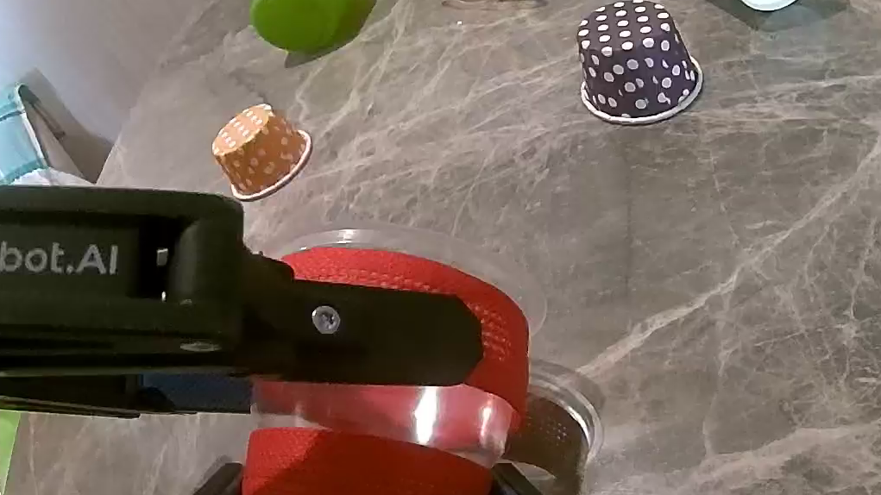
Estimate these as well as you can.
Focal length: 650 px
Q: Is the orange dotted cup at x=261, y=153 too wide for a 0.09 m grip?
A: No.
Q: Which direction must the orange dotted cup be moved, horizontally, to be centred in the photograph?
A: right
